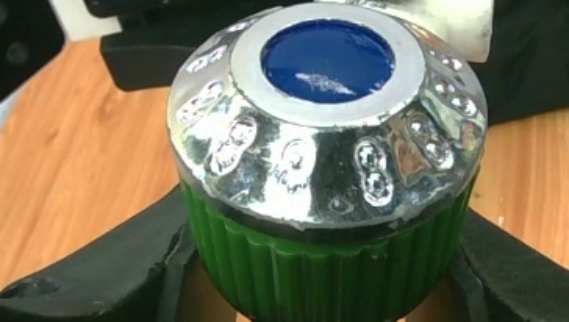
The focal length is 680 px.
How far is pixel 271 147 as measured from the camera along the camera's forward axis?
0.072m

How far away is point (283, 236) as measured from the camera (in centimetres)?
7.3

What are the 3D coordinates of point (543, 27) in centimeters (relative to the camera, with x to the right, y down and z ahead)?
(19.8, -10.2, 49.6)

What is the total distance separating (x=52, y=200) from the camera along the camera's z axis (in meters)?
0.681

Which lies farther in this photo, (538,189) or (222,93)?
(538,189)

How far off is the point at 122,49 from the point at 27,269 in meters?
0.476

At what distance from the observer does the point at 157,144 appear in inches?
25.77

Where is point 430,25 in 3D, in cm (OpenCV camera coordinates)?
(3.7, -3.4, 16.5)

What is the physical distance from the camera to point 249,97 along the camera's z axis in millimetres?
74

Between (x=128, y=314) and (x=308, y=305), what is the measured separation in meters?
0.022

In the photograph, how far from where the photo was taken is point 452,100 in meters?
0.077

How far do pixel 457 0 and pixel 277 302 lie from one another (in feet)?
0.362

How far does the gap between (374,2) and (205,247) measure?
0.094 m

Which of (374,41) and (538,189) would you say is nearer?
(374,41)

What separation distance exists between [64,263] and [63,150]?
2.140ft

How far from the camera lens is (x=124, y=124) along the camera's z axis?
690 millimetres

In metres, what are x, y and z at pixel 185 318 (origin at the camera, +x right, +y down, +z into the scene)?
(-0.012, 0.020, 0.090)

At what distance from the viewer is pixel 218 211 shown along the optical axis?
0.250 feet

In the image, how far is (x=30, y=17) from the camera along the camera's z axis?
0.240 meters

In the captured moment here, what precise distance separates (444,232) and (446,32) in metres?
0.101
